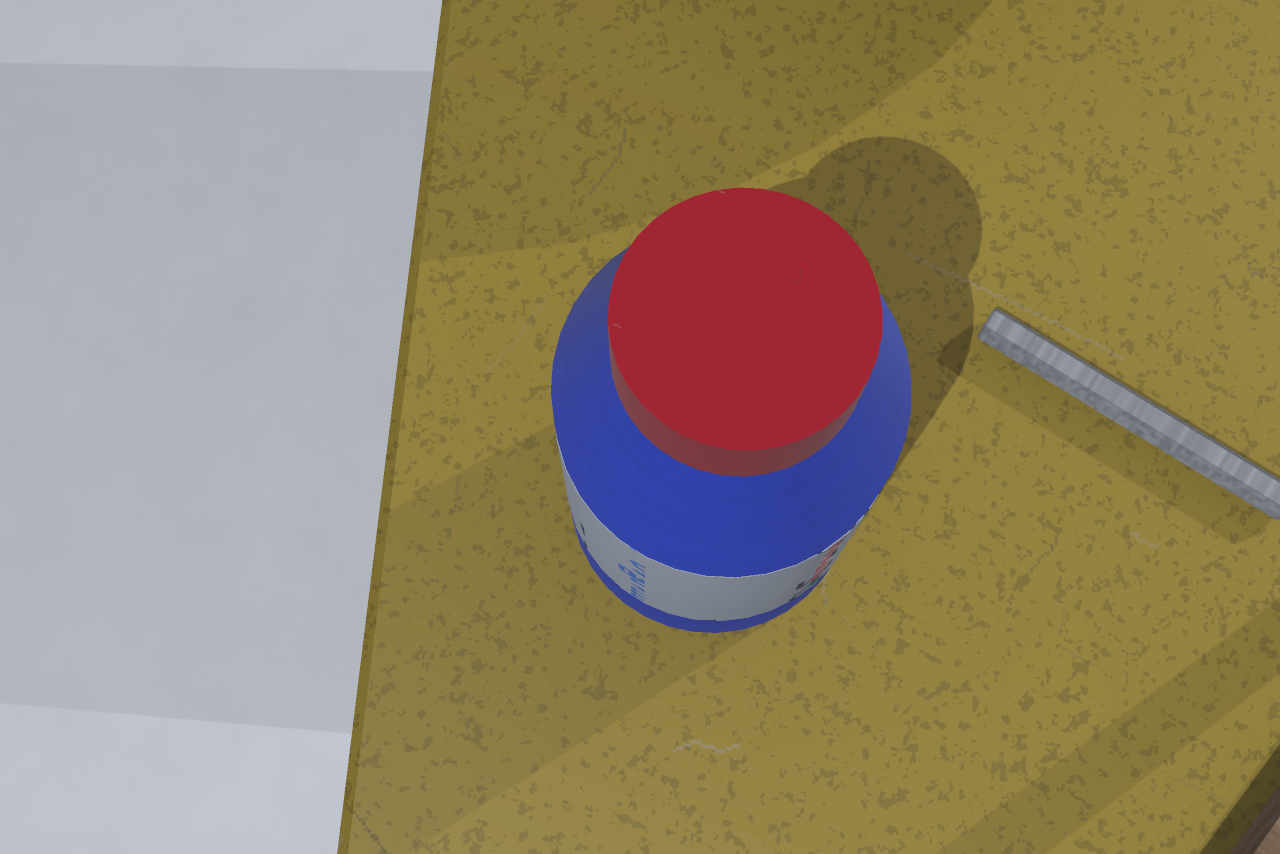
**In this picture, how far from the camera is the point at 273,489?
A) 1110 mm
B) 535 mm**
A) 1110 mm

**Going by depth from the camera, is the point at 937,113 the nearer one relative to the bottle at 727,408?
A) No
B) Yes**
A) No

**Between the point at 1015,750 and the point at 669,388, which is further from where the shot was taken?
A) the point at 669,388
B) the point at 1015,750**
B) the point at 1015,750

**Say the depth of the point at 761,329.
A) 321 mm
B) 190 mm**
B) 190 mm

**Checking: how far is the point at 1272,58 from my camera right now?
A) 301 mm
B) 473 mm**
A) 301 mm

